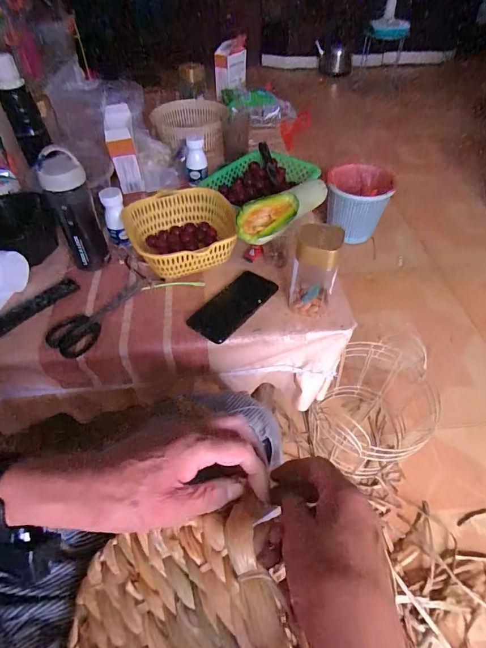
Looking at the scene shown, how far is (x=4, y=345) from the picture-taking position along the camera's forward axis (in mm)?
570

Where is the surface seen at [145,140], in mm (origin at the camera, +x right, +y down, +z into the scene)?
(-250, -474, 958)

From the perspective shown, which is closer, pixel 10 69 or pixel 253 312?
pixel 253 312

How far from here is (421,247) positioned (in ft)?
4.22

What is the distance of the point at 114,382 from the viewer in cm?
62.6

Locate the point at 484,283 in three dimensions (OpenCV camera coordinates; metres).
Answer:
(0.799, -0.134, 1.230)

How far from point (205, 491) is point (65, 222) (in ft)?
1.73

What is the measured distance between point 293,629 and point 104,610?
0.17m

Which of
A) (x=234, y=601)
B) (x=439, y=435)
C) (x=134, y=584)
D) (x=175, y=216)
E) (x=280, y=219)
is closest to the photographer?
(x=234, y=601)

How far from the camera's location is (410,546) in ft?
2.50

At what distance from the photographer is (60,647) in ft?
1.05

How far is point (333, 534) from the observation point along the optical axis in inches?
9.04

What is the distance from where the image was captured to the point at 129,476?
275 millimetres

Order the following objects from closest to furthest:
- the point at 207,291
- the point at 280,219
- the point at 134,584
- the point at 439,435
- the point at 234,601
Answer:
the point at 234,601
the point at 134,584
the point at 280,219
the point at 207,291
the point at 439,435

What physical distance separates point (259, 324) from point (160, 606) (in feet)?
1.27

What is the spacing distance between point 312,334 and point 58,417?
18.86 inches

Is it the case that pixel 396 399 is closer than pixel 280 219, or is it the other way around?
pixel 280 219

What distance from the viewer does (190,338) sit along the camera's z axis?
1.904 feet

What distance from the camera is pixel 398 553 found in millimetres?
748

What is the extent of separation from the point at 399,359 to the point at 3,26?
1.69 meters

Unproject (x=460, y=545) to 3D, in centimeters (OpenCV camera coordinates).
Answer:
(44.6, 45.3, 76.2)

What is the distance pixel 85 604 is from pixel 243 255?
547mm

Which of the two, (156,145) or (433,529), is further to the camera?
(156,145)
